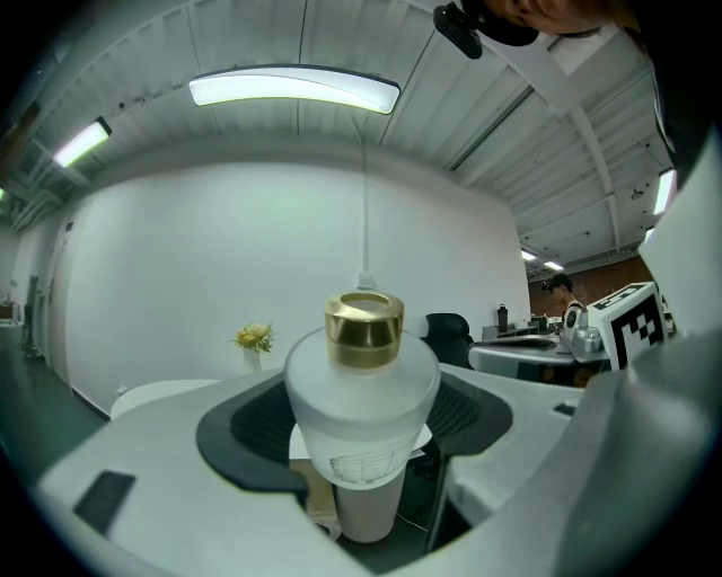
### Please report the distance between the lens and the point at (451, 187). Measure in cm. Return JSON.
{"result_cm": 130.9}

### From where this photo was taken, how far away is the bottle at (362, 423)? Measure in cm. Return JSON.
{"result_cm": 5.3}

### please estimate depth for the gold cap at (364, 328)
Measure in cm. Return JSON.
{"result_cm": 5.6}

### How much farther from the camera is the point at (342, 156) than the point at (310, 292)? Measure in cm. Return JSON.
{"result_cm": 21.3}

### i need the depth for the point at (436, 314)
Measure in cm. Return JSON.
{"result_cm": 90.9}

